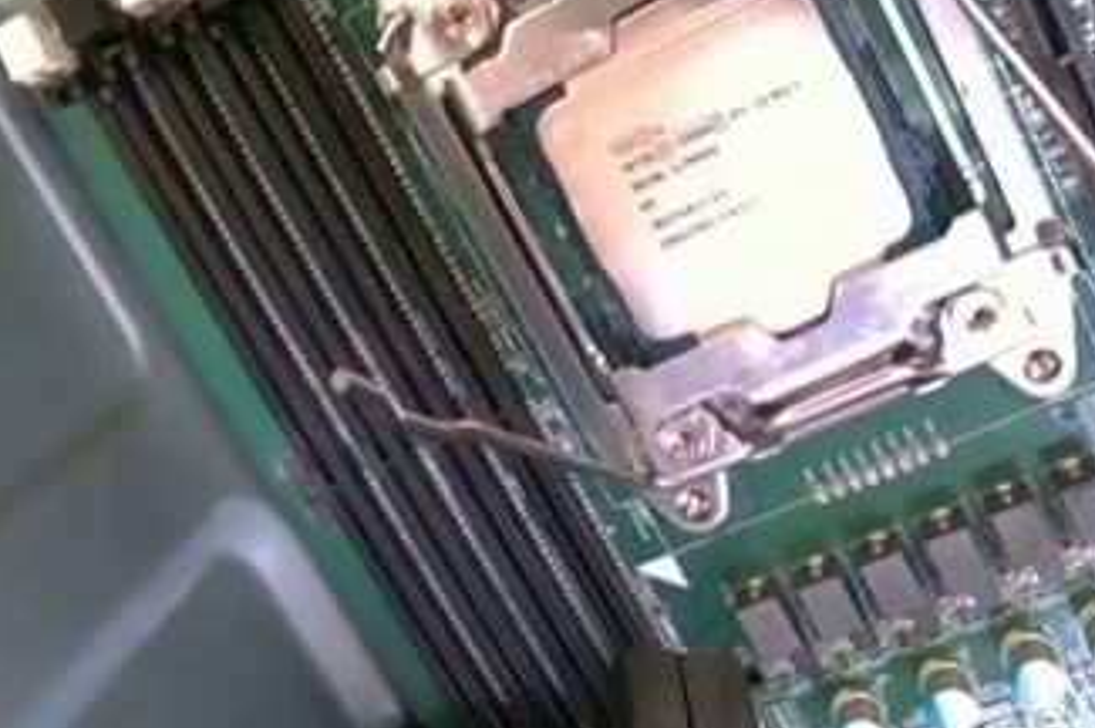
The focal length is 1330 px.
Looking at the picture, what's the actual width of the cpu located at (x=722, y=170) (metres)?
I'd say 0.043 metres.
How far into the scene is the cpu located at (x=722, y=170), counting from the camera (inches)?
7.2 inches or so.
